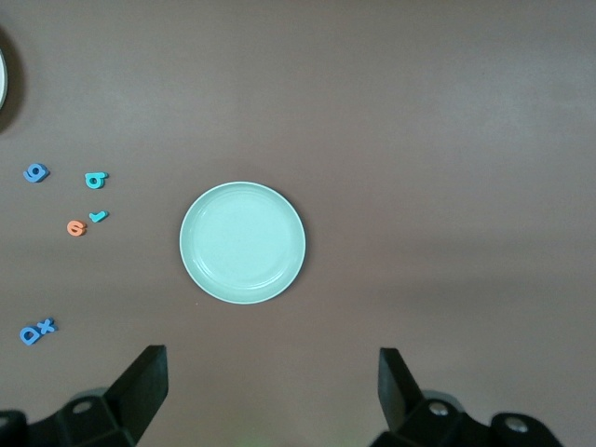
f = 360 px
The left/right gap between the gripper fingers and the green plate at pixel column 243, row 242 measures 78 mm to the left.
Measured along the approach axis, the fingertips are short of the green plate at pixel column 243, row 242 by 428 mm.
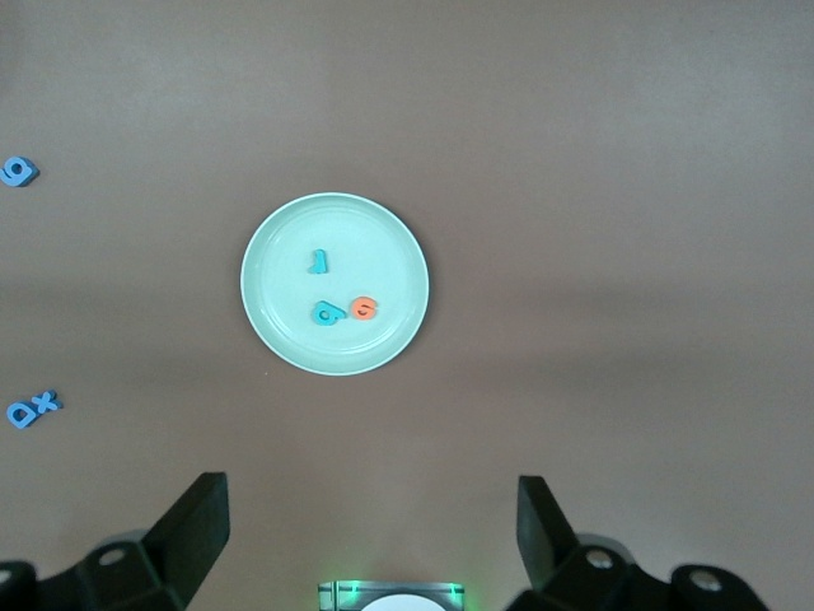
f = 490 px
The left/right gap between the gripper fingers and the green plate at pixel column 282, row 307 measures 126 mm to the left.
Measured along the approach axis, the fingertips are short of the green plate at pixel column 282, row 307 by 387 mm.
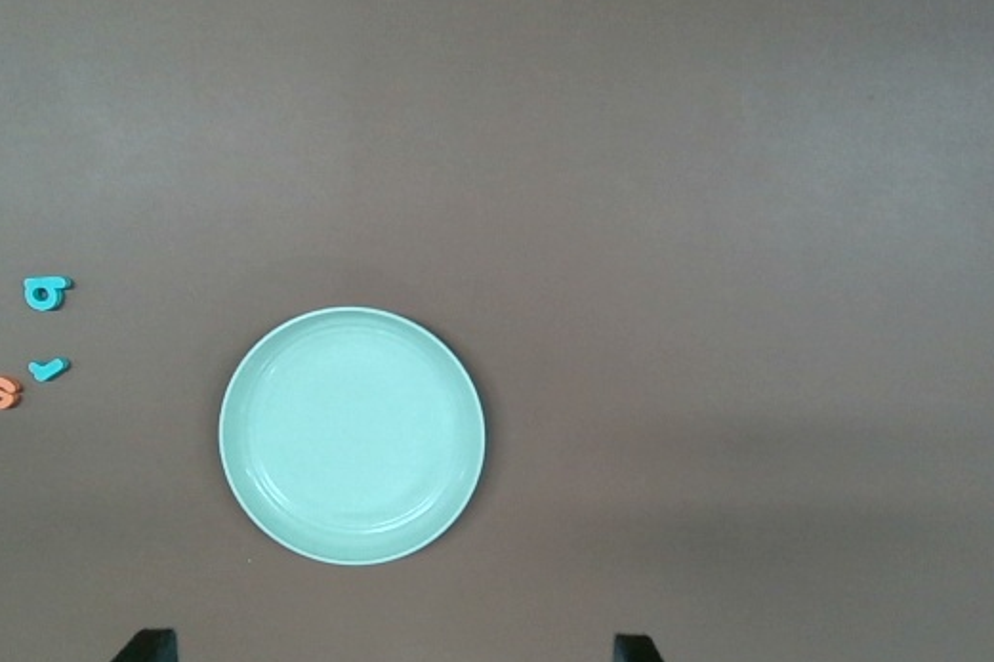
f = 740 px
The left/right gap between the gripper fingers and the green plate at pixel column 353, row 435 measures 61 mm to the left.
Measured along the approach axis, the fingertips are short of the green plate at pixel column 353, row 435 by 408 mm.
